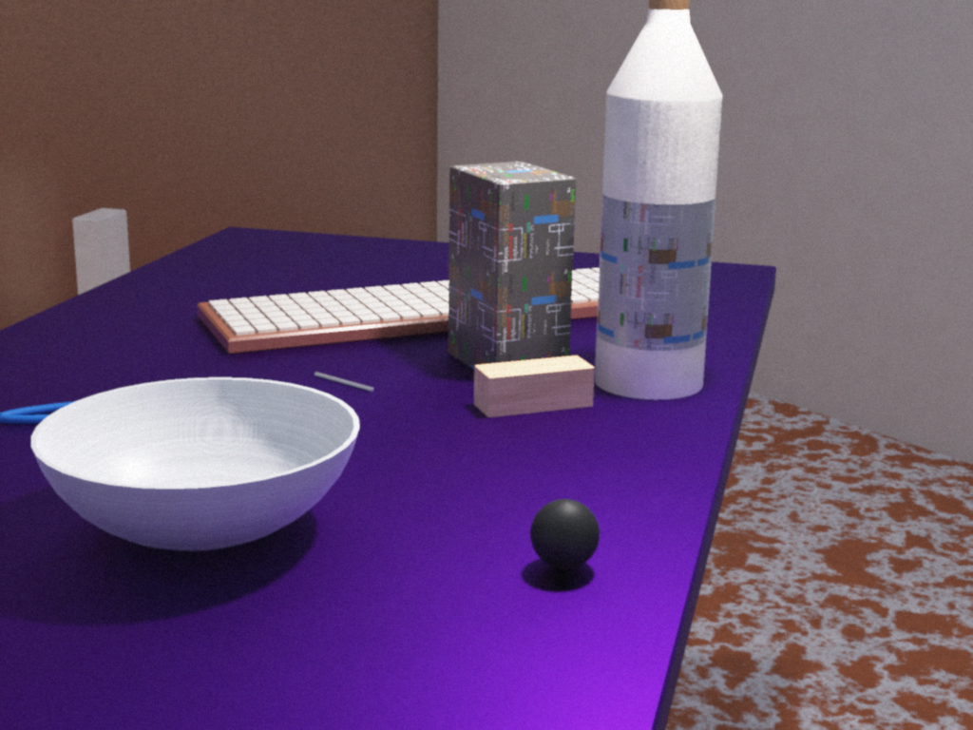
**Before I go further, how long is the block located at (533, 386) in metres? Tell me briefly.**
0.092m end to end.

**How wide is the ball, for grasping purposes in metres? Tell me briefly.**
About 0.039m across.

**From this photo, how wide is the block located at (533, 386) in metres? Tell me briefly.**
Close to 0.039m.

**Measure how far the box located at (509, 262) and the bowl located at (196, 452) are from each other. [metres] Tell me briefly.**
Somewhere around 0.311m.

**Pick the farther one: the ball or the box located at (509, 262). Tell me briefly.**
the box

